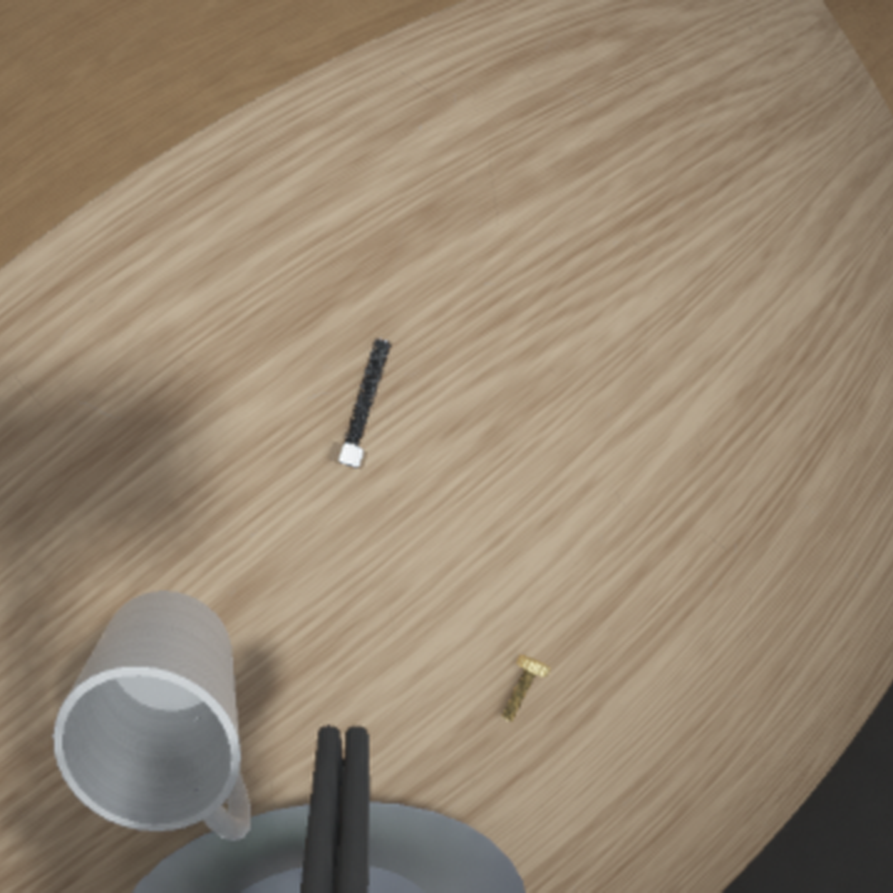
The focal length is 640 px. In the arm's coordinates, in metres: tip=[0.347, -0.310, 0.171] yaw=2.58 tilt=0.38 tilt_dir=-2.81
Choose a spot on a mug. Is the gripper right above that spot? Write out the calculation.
Mug: pixel (157, 725)
Spot straight below the gripper: (281, 598)
Gap right in the image ≈ -0.065 m
Gap up in the image ≈ -0.056 m
Image right, in the arm's axes = (cos(yaw), sin(yaw)) = (cos(2.58), sin(2.58)) = (-0.846, 0.533)
Image up, in the arm's axes = (-sin(yaw), cos(yaw)) = (-0.533, -0.846)
Move = gap right × image right + gap up × image up = -0.065 × (-0.846, 0.533) + (-0.056) × (-0.533, -0.846) = (0.085, 0.013) m
Target = tip + move = (0.347, -0.310) + (0.085, 0.013) = (0.432, -0.297) m
Distance to move = √(0.085² + 0.013²) = 0.086 m
Lined up (within 0.02 m)? 0.086 ≥ 0.02, so no
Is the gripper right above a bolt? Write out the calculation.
Bolt: pixel (363, 408)
Spot straight below the gripper: (281, 598)
Gap right in the image ≈ 0.040 m
Gap up in the image ≈ 0.094 m
Image right, in the arm's axes = (cos(yaw), sin(yaw)) = (cos(2.58), sin(2.58)) = (-0.846, 0.533)
Image up, in the arm's axes = (-sin(yaw), cos(yaw)) = (-0.533, -0.846)
Move = gap right × image right + gap up × image up = 0.040 × (-0.846, 0.533) + 0.094 × (-0.533, -0.846) = (-0.084, -0.058) m
Target = tip + move = (0.347, -0.310) + (-0.084, -0.058) = (0.263, -0.368) m
Distance to move = √((-0.084)² + (-0.058)²) = 0.102 m
Lined up (within 0.02 m)? 0.102 ≥ 0.02, so no
